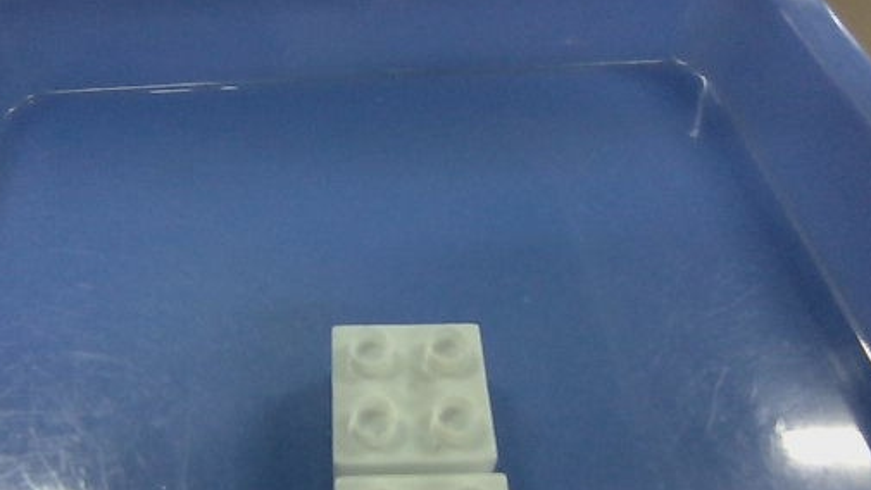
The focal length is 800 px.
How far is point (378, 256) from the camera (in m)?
0.21
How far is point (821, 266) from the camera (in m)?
0.21
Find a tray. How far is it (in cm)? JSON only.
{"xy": [119, 182], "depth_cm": 22.1}
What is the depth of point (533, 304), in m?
0.20
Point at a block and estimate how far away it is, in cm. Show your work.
Position in the image: (411, 394)
Endpoints: (333, 401), (487, 397)
Span in pixels = √((487 - 333)² + (401 - 397)²) = 154 px
Physical span ≈ 3.1 cm
Depth = focal length · physical span / span in pixels = 800 · 3.1 / 154 = 16.1 cm
